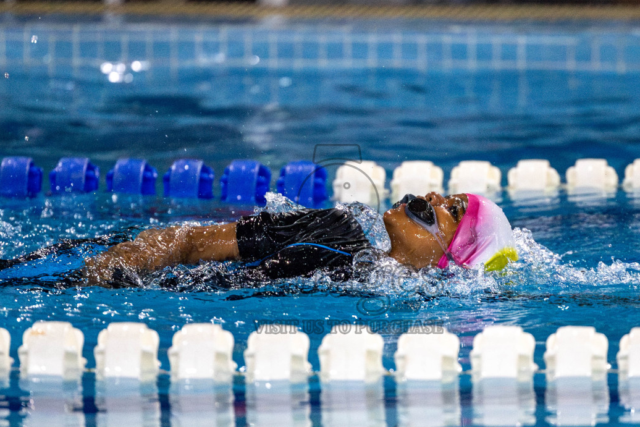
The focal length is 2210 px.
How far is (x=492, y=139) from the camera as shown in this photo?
1176 centimetres

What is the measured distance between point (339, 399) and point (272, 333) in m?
0.38

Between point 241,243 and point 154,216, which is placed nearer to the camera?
point 241,243

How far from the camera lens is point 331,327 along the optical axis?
6.63 metres

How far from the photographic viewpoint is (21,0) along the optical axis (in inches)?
623

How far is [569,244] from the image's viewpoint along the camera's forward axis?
330 inches

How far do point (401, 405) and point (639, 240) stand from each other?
3.17m

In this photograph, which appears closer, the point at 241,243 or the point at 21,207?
the point at 241,243

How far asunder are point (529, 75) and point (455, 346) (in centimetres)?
846

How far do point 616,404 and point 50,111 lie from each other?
297 inches

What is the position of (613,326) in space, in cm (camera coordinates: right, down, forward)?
(88, 34, 665)

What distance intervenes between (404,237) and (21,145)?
15.6ft

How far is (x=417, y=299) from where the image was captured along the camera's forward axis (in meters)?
7.07

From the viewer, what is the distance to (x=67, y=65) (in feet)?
47.0

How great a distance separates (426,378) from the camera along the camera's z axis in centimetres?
587

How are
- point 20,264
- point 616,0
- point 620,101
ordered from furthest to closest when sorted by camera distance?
point 616,0 → point 620,101 → point 20,264

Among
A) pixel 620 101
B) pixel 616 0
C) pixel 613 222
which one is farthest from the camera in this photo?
pixel 616 0

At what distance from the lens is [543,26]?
1444cm

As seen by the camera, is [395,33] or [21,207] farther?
[395,33]

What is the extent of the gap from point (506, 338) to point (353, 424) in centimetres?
71

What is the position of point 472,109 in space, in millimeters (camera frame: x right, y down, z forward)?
(897, -609, 12966)

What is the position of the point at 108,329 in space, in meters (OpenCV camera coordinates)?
(-0.58, 0.32, 6.03)

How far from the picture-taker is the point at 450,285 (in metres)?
7.12
